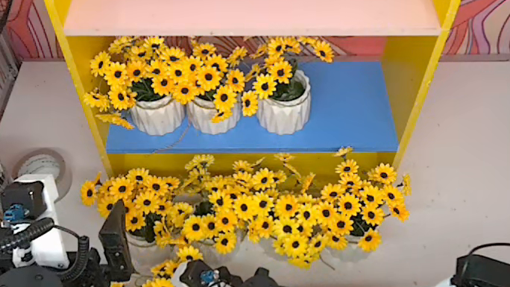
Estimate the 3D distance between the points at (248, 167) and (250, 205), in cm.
10.1
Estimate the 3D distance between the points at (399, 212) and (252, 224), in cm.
23.0
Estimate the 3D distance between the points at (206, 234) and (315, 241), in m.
0.163
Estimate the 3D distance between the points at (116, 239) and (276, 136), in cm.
42.4
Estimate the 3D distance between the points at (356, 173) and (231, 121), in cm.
21.9
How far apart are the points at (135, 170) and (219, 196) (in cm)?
13.7
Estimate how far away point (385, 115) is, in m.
0.951
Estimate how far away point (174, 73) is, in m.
0.816
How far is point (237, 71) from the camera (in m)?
0.819
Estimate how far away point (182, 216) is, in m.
0.838
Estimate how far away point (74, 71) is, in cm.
75.6
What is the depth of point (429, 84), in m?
0.784
